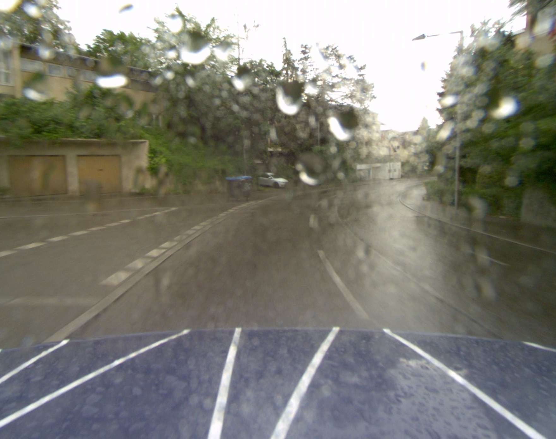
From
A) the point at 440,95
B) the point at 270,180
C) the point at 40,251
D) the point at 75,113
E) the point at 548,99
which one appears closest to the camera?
the point at 40,251

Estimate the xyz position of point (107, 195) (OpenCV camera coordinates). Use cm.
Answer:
(-992, -131, 1539)

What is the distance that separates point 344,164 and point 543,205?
35662 millimetres

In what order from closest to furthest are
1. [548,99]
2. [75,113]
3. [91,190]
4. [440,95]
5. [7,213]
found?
[548,99]
[7,213]
[75,113]
[91,190]
[440,95]

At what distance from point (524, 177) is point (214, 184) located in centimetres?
1529

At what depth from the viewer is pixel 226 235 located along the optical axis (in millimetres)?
8203

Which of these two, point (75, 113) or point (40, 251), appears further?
point (75, 113)

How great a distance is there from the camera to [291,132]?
35.6 m

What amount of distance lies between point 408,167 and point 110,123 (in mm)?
71438

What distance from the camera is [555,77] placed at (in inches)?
284

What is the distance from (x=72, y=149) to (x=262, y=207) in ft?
34.8

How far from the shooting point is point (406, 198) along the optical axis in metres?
18.9

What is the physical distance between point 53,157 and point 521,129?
18156 millimetres

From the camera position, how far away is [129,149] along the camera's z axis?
628 inches

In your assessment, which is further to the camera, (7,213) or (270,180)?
(270,180)

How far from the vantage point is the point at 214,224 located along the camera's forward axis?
9.43 metres

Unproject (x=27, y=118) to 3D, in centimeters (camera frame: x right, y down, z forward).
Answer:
(-1188, -467, 1168)

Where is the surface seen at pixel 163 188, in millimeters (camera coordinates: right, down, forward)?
(-7069, -1885, 16780)

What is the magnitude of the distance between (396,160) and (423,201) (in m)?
54.4

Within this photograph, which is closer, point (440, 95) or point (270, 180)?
point (440, 95)

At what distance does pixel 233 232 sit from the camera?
861 centimetres

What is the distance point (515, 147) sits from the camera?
359 inches

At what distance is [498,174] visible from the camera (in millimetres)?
14194
